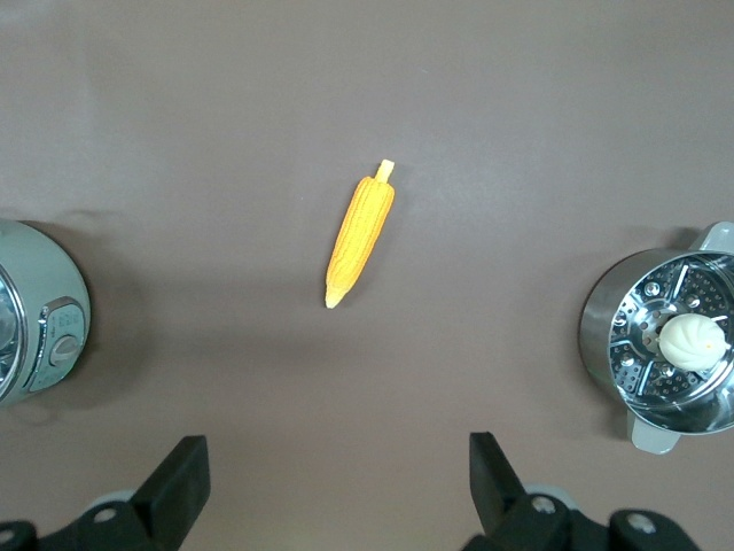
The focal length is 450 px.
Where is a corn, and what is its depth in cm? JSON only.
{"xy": [360, 237], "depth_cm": 58.0}
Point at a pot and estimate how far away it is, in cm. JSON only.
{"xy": [608, 319], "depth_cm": 56.8}
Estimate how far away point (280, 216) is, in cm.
61.5
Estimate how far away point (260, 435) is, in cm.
65.2
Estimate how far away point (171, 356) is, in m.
0.637
